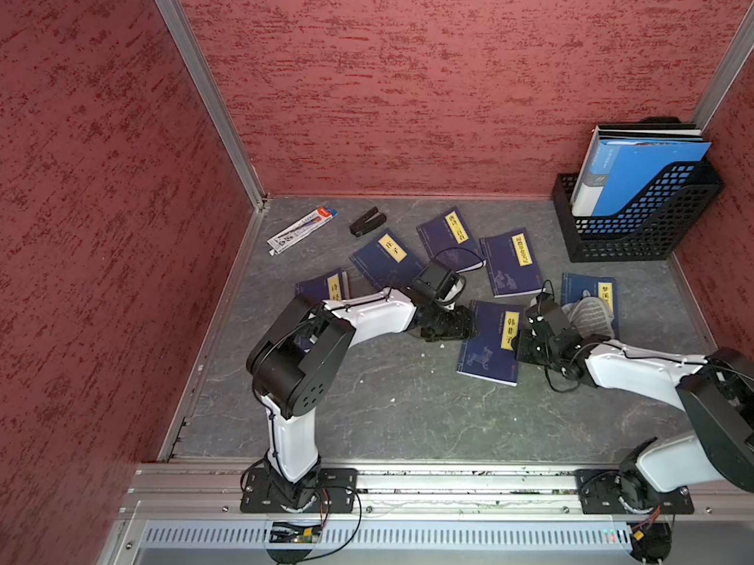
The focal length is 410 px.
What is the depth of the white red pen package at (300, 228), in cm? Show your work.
Endpoints: (269, 248), (332, 207)
Real size ≈ 20.7 cm
Size in the image = √((332 − 269)² + (248 − 207)²) = 75 px
Depth = focal length × real size ÷ size in the image = 410 × 20.7 ÷ 75 = 113.2 cm
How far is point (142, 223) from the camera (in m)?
0.784
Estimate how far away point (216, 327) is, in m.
1.020
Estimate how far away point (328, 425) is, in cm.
83.5
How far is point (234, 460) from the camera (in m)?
0.801
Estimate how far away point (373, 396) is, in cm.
87.0
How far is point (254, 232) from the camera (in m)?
1.187
